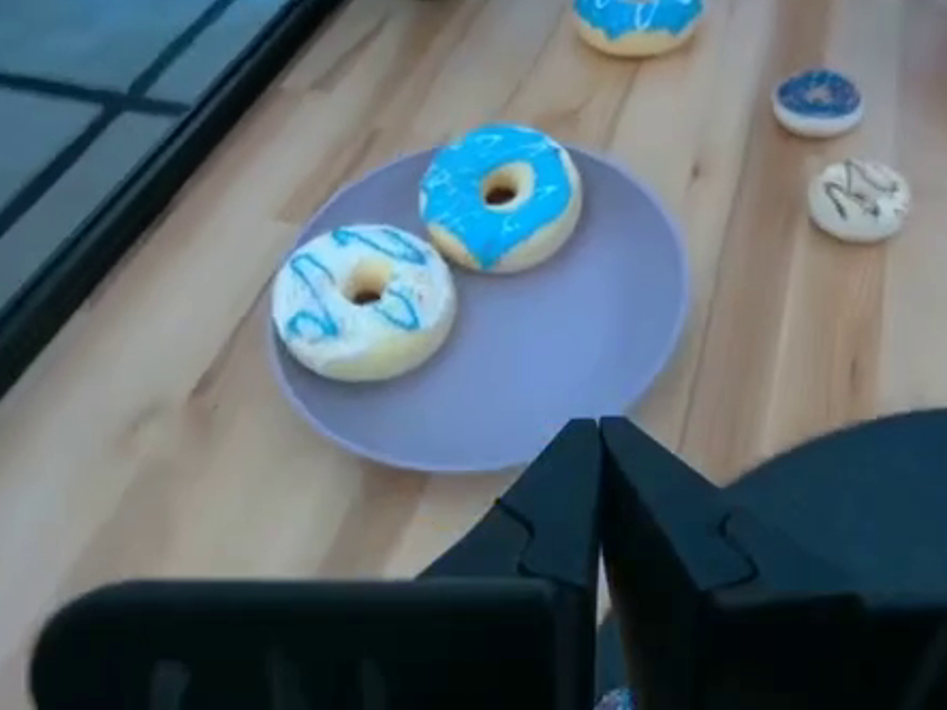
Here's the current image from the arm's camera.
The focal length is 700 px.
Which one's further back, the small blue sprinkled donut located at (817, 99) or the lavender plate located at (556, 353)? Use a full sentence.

Ranking the small blue sprinkled donut located at (817, 99) and the lavender plate located at (556, 353) by depth, the farther comes out as the small blue sprinkled donut.

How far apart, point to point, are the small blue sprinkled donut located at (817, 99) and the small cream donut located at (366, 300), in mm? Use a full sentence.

The Euclidean distance from the small blue sprinkled donut located at (817, 99) to the small cream donut located at (366, 300) measures 279 mm.

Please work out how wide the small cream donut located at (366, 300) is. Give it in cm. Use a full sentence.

The width across the small cream donut located at (366, 300) works out to 8.2 cm.

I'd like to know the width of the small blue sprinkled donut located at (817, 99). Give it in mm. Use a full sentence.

From the image, the width of the small blue sprinkled donut located at (817, 99) is estimated at 48 mm.

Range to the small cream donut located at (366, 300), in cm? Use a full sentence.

Along the camera's viewing axis, the small cream donut located at (366, 300) is 32.7 cm out.

